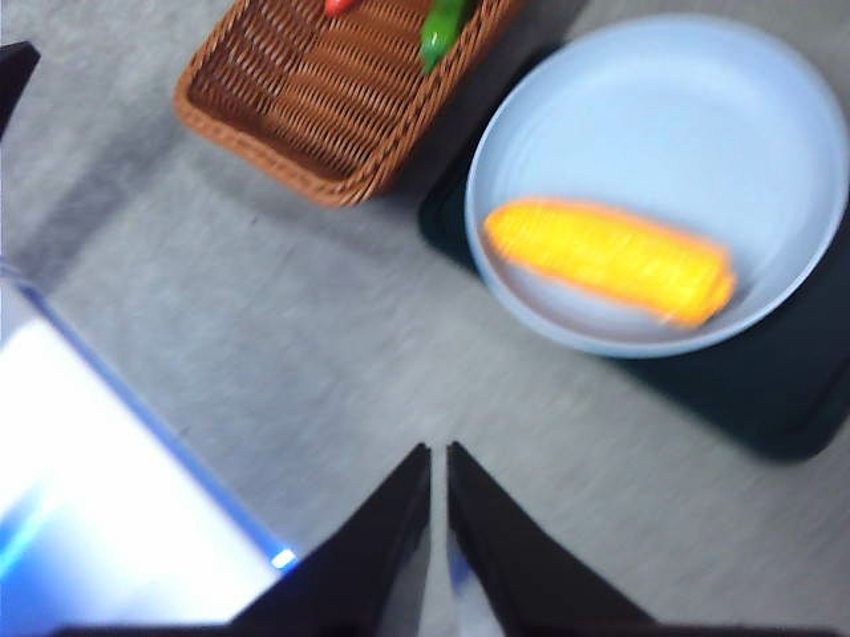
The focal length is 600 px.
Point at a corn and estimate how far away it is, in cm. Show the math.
Position in the image: (606, 251)
Endpoints: (492, 212), (730, 295)
Span in the image = sqrt((730 - 492)^2 + (295 - 212)^2) = 252 px
True span ≈ 13.4 cm
Distance = focal length * true span / span in the image = 600 * 13.4 / 252 = 31.9 cm
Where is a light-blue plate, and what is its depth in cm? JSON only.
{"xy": [692, 122], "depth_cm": 35.9}
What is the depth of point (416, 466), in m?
0.11
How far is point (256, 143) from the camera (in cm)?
39.0
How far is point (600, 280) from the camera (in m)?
0.32
